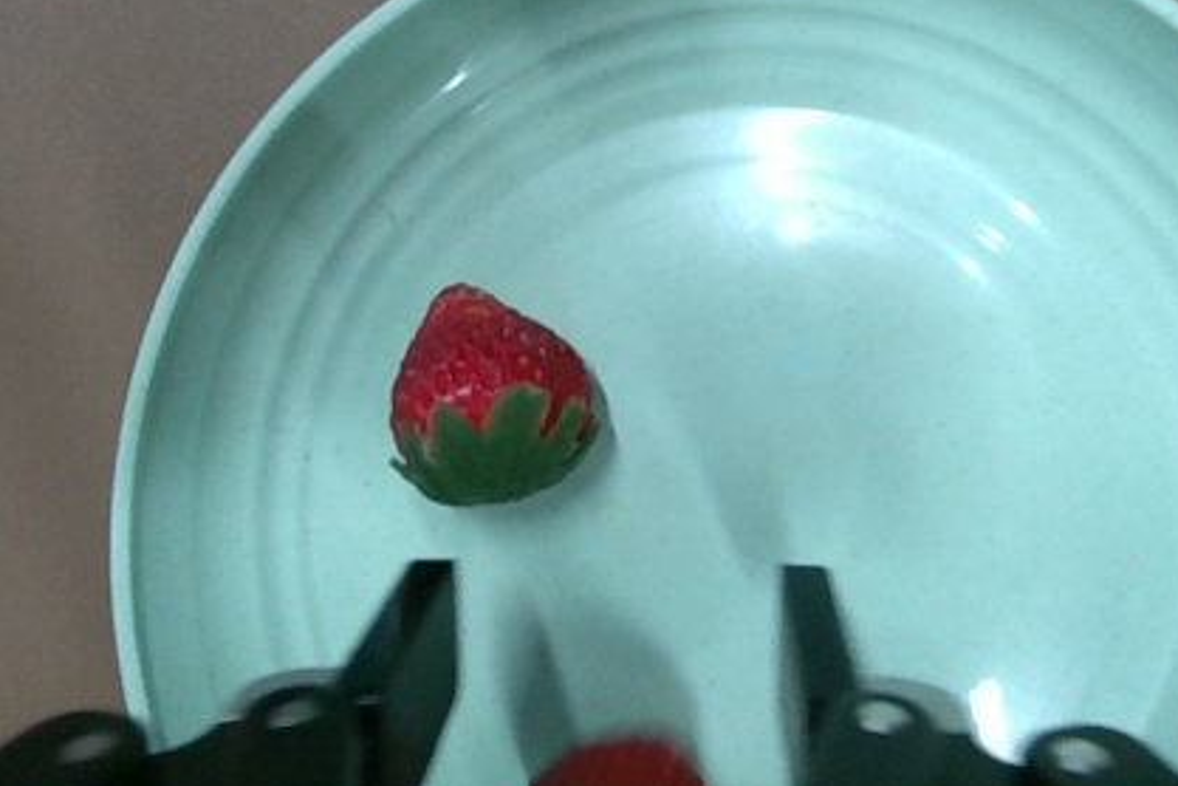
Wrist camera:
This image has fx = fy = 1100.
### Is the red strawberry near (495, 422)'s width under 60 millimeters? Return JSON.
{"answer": true}

